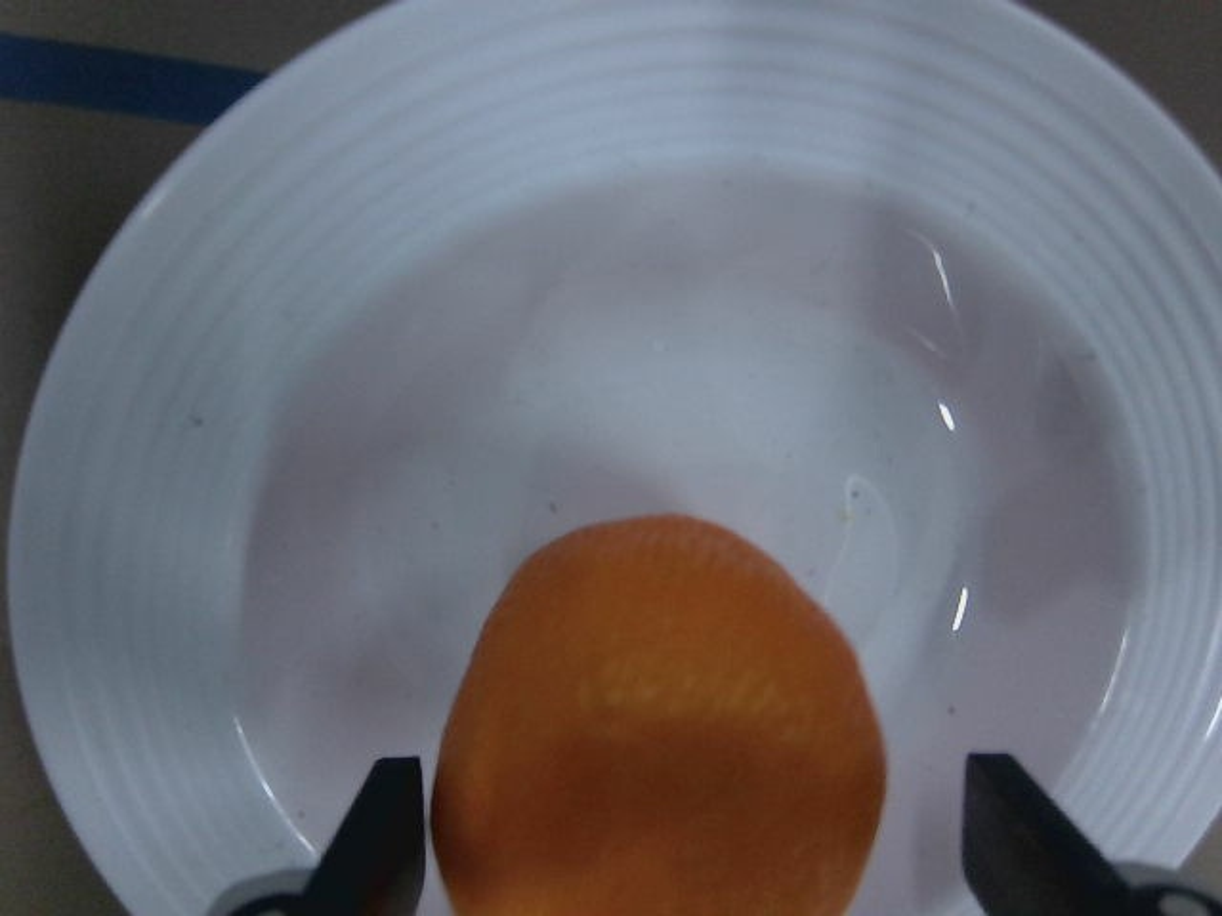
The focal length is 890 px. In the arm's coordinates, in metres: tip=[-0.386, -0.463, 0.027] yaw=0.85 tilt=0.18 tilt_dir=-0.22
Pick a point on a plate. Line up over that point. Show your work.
Plate: pixel (842, 281)
Going straight down, the gripper lands at: (681, 765)
Offset right in the picture ≈ 0.029 m
Offset up in the picture ≈ 0.087 m
Picture right, in the arm's axes = (cos(yaw), sin(yaw)) = (cos(0.85), sin(0.85)) = (0.660, 0.751)
Picture up, in the arm's axes = (-sin(yaw), cos(yaw)) = (-0.751, 0.660)
Move = offset right * picture right + offset up * picture up = 0.029 * (0.660, 0.751) + 0.087 * (-0.751, 0.660) = (-0.046, 0.079) m
New position = tip + move = (-0.386, -0.463) + (-0.046, 0.079) = (-0.432, -0.384) m
Distance to move = sqrt((-0.046)^2 + 0.079^2) = 0.091 m
Lined up before the move (within 0.02 m)? 0.091 >= 0.02, so no
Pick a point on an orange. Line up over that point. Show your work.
Orange: pixel (663, 743)
Going straight down, the gripper lands at: (681, 765)
Offset right in the picture ≈ -0.009 m
Offset up in the picture ≈ 0.031 m
Picture right, in the arm's axes = (cos(yaw), sin(yaw)) = (cos(0.85), sin(0.85)) = (0.660, 0.751)
Picture up, in the arm's axes = (-sin(yaw), cos(yaw)) = (-0.751, 0.660)
Move = offset right * picture right + offset up * picture up = -0.009 * (0.660, 0.751) + 0.031 * (-0.751, 0.660) = (-0.029, 0.014) m
New position = tip + move = (-0.386, -0.463) + (-0.029, 0.014) = (-0.415, -0.449) m
Distance to move = sqrt((-0.029)^2 + 0.014^2) = 0.032 m
Lined up before the move (within 0.02 m)? 0.032 >= 0.02, so no
